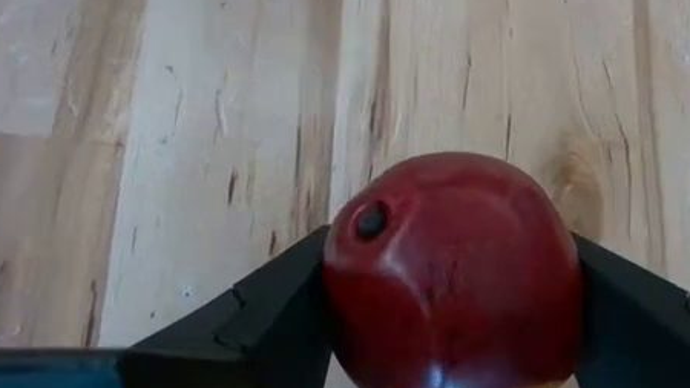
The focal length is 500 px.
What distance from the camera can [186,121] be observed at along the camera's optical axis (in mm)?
113

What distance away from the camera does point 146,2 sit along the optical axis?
0.115 metres

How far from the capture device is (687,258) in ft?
0.437

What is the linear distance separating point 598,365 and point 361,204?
4.8 cm

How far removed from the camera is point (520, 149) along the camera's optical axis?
127 mm

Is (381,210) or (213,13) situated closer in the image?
(381,210)

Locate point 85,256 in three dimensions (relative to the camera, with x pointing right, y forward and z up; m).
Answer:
(-0.052, 0.106, -0.012)

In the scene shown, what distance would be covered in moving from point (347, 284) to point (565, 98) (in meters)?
0.089

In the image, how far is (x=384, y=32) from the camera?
12.4 cm

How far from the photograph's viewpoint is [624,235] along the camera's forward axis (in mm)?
130

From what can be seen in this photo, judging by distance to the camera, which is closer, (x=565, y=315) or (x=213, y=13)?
(x=565, y=315)

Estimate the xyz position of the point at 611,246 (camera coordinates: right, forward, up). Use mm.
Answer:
(73, 129, -14)

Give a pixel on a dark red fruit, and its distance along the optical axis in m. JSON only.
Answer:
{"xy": [453, 284], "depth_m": 0.076}

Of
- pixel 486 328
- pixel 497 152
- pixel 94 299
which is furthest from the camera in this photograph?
pixel 497 152

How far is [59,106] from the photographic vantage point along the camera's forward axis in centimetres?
10.9

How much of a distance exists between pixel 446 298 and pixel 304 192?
50mm

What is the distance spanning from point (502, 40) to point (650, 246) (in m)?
0.071

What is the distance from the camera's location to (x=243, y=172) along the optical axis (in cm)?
11.4
